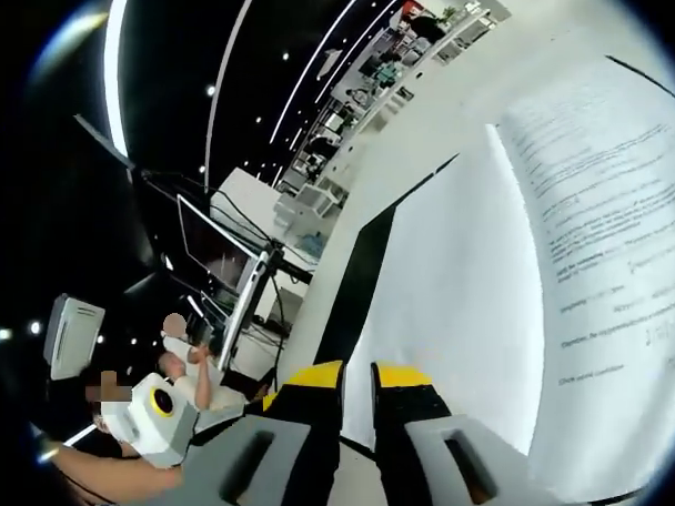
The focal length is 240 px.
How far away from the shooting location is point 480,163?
183 millimetres

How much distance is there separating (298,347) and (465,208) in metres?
0.360

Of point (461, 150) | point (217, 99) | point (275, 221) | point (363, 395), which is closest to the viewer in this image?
point (363, 395)

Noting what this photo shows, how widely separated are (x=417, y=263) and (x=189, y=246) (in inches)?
26.87

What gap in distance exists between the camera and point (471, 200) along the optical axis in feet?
0.577

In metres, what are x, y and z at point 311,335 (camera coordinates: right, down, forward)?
(-0.045, 0.137, 0.373)

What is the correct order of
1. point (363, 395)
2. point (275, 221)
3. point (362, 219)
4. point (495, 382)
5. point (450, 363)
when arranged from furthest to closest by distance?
1. point (275, 221)
2. point (362, 219)
3. point (363, 395)
4. point (450, 363)
5. point (495, 382)

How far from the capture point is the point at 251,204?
13.913 ft

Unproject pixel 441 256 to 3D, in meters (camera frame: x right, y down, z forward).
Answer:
(0.086, 0.003, 0.182)

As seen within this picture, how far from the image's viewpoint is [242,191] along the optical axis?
427.2 cm

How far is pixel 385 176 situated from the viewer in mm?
478

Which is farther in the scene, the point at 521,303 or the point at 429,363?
the point at 429,363

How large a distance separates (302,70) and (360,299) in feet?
17.684

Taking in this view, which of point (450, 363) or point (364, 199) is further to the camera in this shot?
point (364, 199)

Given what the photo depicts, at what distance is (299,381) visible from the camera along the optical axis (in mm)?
86

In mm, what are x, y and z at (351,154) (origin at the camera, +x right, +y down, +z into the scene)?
(142, -1088, 2431)

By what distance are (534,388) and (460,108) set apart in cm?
42.2

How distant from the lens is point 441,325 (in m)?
0.142

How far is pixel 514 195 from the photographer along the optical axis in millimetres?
127

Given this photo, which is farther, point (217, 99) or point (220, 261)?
point (217, 99)

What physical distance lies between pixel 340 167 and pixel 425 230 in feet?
8.546

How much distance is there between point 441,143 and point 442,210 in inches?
6.71

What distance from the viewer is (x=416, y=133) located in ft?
1.489
